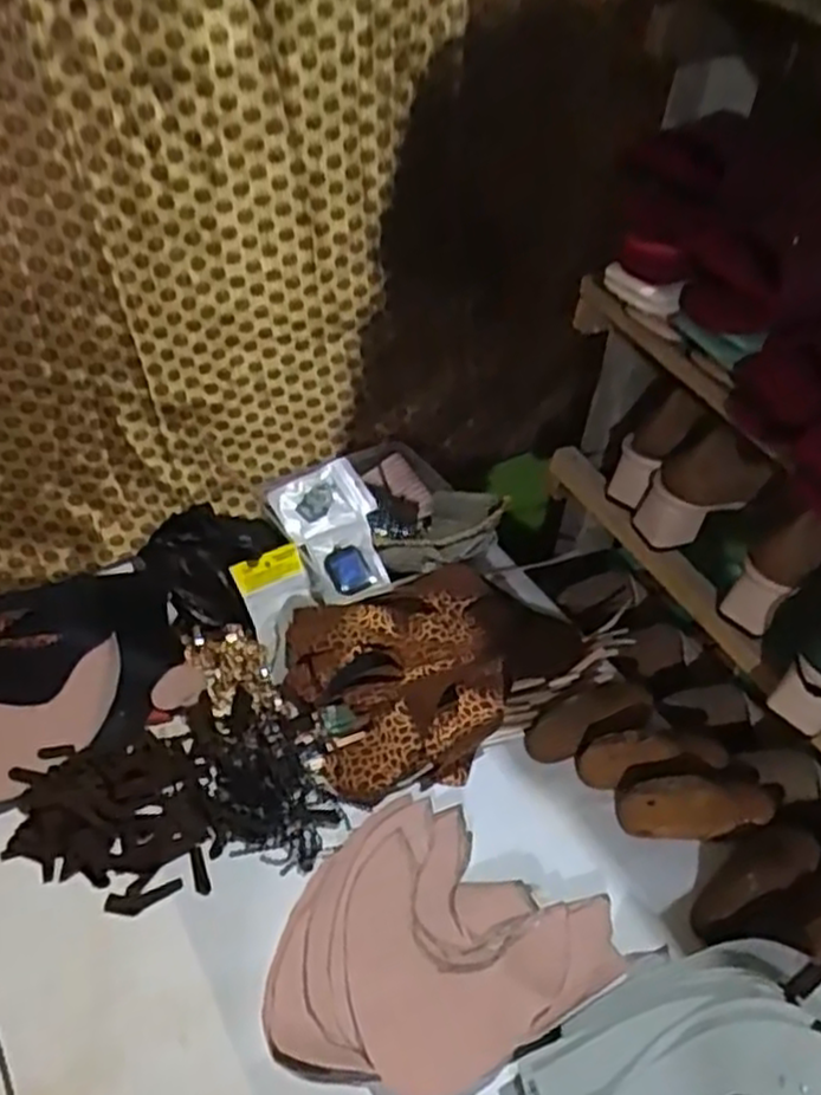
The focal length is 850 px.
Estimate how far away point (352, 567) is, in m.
0.857
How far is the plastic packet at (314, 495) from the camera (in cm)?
90.9
